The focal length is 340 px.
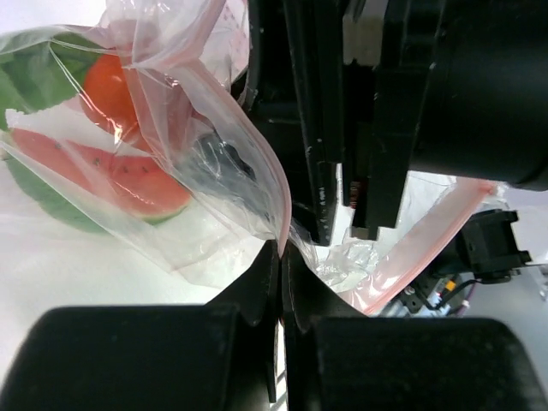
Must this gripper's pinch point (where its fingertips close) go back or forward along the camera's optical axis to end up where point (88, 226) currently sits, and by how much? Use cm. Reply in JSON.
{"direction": "forward", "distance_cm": 12.2}

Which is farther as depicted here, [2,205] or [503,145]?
[2,205]

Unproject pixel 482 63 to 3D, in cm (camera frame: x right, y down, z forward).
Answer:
(4.7, -3.3, 7.7)

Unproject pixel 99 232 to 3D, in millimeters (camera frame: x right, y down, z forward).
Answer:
(-149, 22, 277)

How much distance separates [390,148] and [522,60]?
3.4 centimetres

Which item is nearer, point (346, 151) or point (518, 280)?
point (346, 151)

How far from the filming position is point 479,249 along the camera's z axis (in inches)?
16.69

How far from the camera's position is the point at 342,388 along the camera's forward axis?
0.029 m

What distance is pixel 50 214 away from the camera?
0.258 meters

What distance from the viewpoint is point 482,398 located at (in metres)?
0.029

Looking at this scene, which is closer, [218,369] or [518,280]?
[218,369]

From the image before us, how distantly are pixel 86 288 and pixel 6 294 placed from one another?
0.053 m

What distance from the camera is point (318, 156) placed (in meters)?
0.095

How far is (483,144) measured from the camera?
0.087 m

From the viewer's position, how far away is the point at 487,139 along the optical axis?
86mm

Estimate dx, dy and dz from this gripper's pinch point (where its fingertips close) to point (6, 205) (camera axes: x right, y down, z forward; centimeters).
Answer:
(-20.4, -2.0, 9.7)

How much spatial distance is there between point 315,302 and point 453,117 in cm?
5.8

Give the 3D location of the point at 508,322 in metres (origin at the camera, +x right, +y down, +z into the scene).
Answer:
(0.409, 0.207, 0.589)

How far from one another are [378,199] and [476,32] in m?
0.048

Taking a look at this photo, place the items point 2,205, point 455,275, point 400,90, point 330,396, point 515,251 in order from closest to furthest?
point 330,396 → point 400,90 → point 2,205 → point 515,251 → point 455,275

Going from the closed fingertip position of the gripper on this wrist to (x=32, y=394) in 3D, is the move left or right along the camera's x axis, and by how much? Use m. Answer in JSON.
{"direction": "left", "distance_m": 0.023}

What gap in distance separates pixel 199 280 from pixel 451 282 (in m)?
0.420

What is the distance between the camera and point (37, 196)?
0.250 meters

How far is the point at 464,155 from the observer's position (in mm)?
93

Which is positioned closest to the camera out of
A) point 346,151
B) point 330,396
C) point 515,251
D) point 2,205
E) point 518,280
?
point 330,396

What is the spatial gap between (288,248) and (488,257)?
38.7cm

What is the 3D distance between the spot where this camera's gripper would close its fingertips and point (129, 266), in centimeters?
19.0
